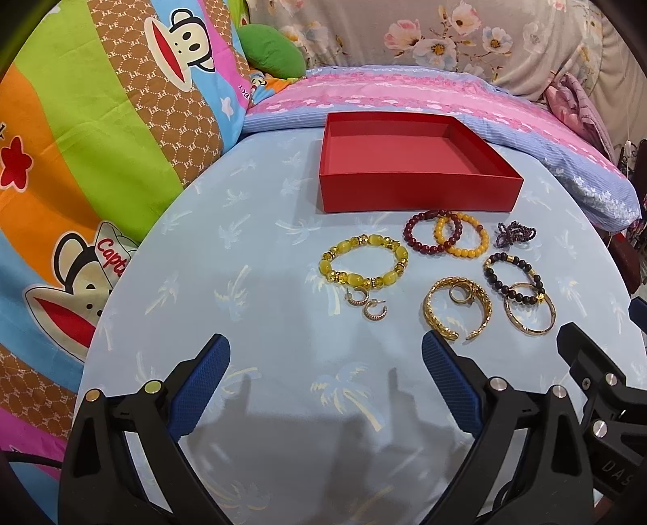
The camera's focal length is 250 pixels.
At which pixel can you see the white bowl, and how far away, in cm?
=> I'd need a view that shows the white bowl, and this one doesn't.
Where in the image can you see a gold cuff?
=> (x=457, y=313)
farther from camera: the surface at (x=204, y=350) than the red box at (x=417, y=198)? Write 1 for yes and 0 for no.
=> 0
